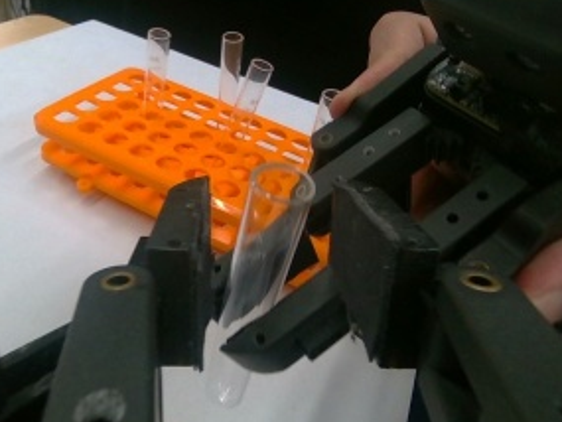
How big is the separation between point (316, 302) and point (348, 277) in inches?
1.06

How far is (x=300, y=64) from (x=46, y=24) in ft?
2.225

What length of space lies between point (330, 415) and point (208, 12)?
1.155m

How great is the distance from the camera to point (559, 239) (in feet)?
0.397

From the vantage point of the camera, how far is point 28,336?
219 millimetres

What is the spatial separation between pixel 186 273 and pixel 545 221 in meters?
0.092

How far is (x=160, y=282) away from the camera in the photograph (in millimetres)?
75

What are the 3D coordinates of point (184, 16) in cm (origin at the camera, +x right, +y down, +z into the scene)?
(-27.9, -56.0, 120.0)

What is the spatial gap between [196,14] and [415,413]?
1.186 metres

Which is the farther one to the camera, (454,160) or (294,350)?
(454,160)

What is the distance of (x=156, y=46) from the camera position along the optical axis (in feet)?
0.908

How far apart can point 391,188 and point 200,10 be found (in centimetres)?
117.4

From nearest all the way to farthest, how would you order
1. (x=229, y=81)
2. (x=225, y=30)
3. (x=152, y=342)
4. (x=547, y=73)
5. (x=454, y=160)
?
1. (x=152, y=342)
2. (x=547, y=73)
3. (x=454, y=160)
4. (x=229, y=81)
5. (x=225, y=30)

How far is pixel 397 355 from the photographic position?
8.2 cm

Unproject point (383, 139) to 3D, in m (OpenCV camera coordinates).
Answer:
(0.034, -0.024, 0.149)

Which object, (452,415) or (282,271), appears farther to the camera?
(282,271)

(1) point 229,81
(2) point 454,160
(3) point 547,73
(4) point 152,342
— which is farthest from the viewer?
(1) point 229,81

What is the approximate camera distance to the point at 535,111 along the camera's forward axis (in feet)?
0.433

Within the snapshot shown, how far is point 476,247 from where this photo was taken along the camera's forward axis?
12.1cm

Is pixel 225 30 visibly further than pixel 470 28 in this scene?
Yes

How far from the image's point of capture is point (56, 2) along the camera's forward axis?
4.105 feet

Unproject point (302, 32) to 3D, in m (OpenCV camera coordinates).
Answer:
(0.051, -0.443, 1.071)

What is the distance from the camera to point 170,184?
27.2 centimetres
